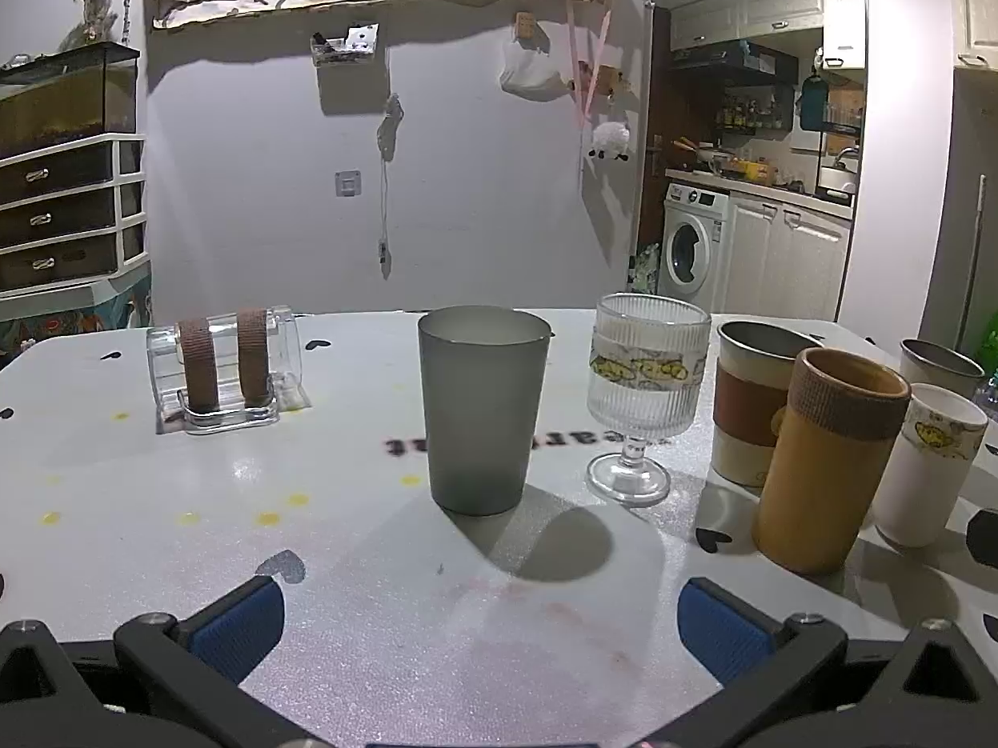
Query: If motion from the grey tumbler near (483,359)'s position to the tan cup near (848,406)'s position continued one more equal step, would it end up to the left or right of the tan cup near (848,406)?
Result: right
Query: Scanning the picture right to left like Arabic text, which would you reach first, the grey tumbler near (483,359) or the tan cup near (848,406)?
Result: the tan cup
Query: In photo terms, if a rope tied to the white cup near (942,434) is pulled leftwards, does the white cup near (942,434) move toward the centre or away from the centre?
Result: toward the centre
